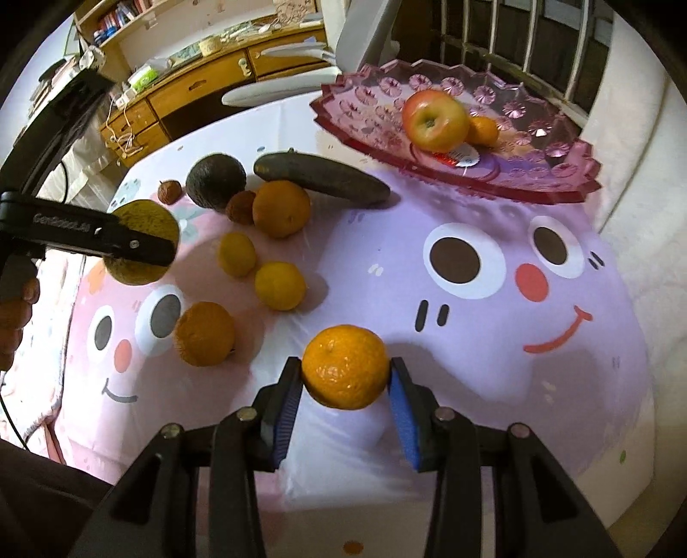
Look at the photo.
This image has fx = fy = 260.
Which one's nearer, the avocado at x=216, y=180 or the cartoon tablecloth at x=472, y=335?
The cartoon tablecloth.
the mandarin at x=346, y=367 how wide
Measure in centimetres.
About 3.8cm.
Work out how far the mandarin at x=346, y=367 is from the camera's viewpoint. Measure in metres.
About 0.103m.
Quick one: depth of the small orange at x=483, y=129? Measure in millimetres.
About 207mm.
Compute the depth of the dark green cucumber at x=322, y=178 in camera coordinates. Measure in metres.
About 0.180m.
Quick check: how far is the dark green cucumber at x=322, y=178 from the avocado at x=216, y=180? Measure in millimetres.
About 102mm.
